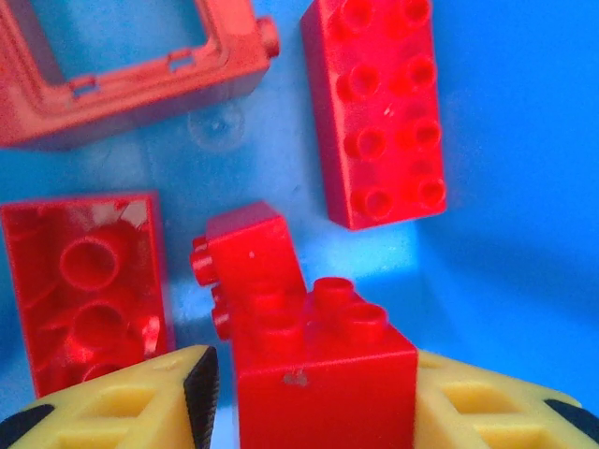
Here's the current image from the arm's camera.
From where this photo was taken, how far away is the spot at pixel (x=321, y=434)? (Unit: cm)
Looks like 6.4 centimetres.

Give the depth of the spot at pixel (x=24, y=306) relative to the camera. (Unit: cm)
It's about 8.5 centimetres away.

what depth is the spot at pixel (x=458, y=200) at
(Unit: cm)
It's 10.4 centimetres away.

Which is farther from the spot the photo was taken from, the spot at pixel (x=385, y=126) or the spot at pixel (x=547, y=236)?
The spot at pixel (x=385, y=126) is deeper.

Compute the depth of the spot at pixel (x=64, y=367) in camera coordinates. (Unit: cm)
About 9.2 centimetres from the camera.

Work out how far the spot at pixel (x=78, y=84) is from the camera's viewpoint. (Unit: cm)
It's about 7.2 centimetres away.

